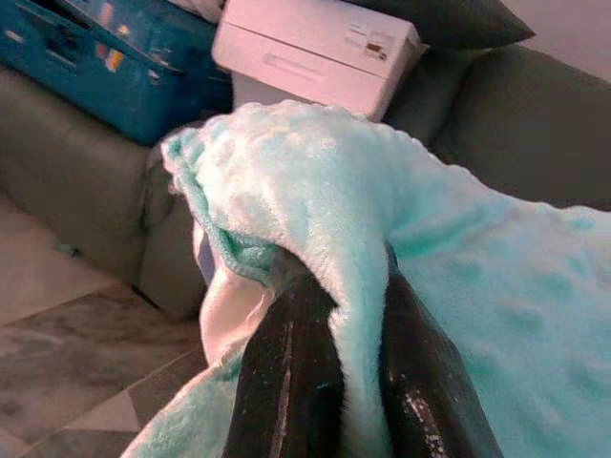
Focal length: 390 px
Q1. camera to pixel (x=410, y=209) distance pls
Answer in cm. A rough figure will do. Number only.
A1. 11

Q2. Say the depth of pixel (x=259, y=44). Answer in cm. A rough figure will do. Number only.
A2. 78

Q3. Pixel (x=114, y=109) is how far from the camera in cm? A rough figure will do. Number only.
A3. 86

Q4. I'm trying to tell which is farther from the camera, pixel (x=368, y=349) or pixel (x=270, y=269).
A4. pixel (x=270, y=269)

Q5. Could you tell me how far apart pixel (x=270, y=269) and pixel (x=368, y=349) really are in cm? A rough figure will do. Number only.
A5. 4

Q6. Does pixel (x=493, y=244) lie farther from the camera than pixel (x=67, y=378)?
A6. no

Q7. Estimate the true distance between pixel (x=410, y=209) and pixel (x=114, y=109). Answer in cm. A rough figure will do. Number only.
A7. 92

